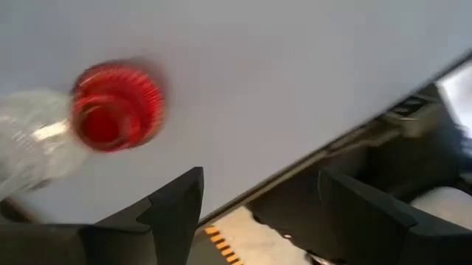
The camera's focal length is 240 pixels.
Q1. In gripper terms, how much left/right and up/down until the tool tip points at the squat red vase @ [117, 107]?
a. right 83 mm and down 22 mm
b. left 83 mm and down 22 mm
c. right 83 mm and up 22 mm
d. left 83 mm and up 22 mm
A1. d.

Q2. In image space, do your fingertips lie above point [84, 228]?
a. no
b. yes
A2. b.

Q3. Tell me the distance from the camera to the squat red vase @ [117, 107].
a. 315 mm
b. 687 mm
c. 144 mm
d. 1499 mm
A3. c.

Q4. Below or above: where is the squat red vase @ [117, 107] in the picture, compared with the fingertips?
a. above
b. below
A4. a.

